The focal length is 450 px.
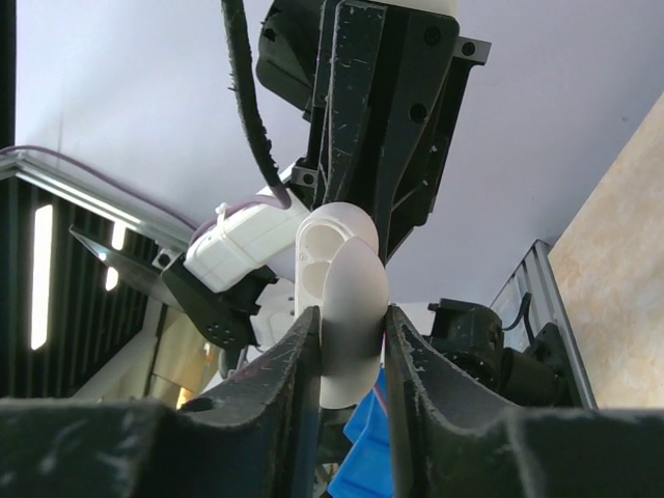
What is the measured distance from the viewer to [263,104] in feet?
2.348

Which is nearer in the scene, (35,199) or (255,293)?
(255,293)

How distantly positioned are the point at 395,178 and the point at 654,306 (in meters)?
0.328

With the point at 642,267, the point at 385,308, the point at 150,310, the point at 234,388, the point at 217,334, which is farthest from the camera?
the point at 150,310

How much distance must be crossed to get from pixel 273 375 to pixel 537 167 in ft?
2.174

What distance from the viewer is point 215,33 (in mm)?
690

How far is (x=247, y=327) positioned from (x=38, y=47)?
64.7cm

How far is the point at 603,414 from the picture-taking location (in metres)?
0.032

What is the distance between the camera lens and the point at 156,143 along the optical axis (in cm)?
80.8

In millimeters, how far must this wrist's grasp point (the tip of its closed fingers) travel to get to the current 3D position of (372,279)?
25

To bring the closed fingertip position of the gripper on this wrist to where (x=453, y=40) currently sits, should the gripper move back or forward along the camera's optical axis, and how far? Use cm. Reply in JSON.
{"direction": "forward", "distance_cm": 3.5}

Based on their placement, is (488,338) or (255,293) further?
(255,293)

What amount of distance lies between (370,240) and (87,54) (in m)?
0.805

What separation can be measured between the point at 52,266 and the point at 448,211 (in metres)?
3.164

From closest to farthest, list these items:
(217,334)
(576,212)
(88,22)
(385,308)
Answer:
(385,308)
(217,334)
(576,212)
(88,22)

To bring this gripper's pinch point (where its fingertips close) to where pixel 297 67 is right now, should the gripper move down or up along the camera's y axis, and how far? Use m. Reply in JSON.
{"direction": "up", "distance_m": 0.138}

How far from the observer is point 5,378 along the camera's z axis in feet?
10.342

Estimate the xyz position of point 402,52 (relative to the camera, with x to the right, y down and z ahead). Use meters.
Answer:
(0.030, -0.084, 0.189)

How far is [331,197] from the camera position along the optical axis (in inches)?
7.17

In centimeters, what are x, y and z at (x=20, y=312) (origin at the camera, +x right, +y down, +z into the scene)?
(-199.5, 41.0, 301.6)

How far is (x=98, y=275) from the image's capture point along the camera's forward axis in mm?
3718

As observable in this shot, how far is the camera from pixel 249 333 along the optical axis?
490 millimetres

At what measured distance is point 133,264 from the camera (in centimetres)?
77.3

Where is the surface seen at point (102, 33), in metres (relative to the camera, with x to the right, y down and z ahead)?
(-0.364, -0.342, 0.739)

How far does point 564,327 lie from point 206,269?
405mm

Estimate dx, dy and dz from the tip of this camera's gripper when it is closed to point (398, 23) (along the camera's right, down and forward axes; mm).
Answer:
(20, -117, 40)
